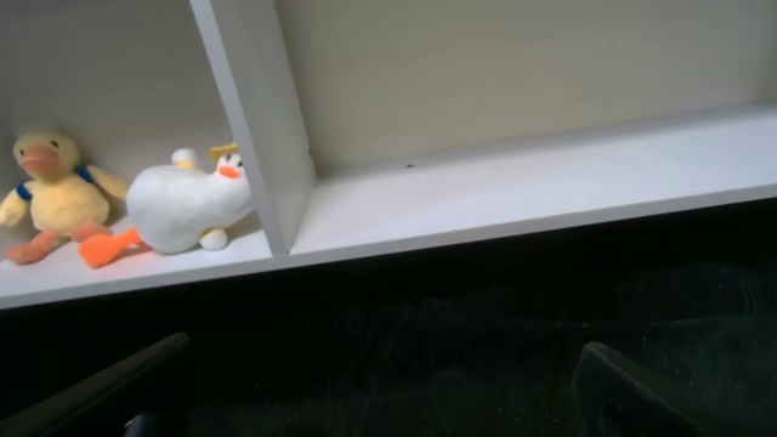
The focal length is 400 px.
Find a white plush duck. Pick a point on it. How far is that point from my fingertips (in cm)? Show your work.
Where the fingertips would meet: at (387, 344), depth ≈ 9.9 cm
White plush duck: at (187, 204), depth ≈ 32.5 cm
Forward = object depth - fingertip depth = 32.5 - 9.9 = 22.6 cm
Right of the fingertips ≈ -16.3 cm
Down from the fingertips ≈ -4.5 cm
Straight-line distance = √(forward² + right² + down²) = √(22.6² + (-16.3)² + (-4.5)²) = 28.2 cm
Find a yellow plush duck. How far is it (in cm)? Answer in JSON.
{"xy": [66, 202], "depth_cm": 38.9}
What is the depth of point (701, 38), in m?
0.428
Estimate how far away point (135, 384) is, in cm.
7.3
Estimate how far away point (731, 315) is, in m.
0.301
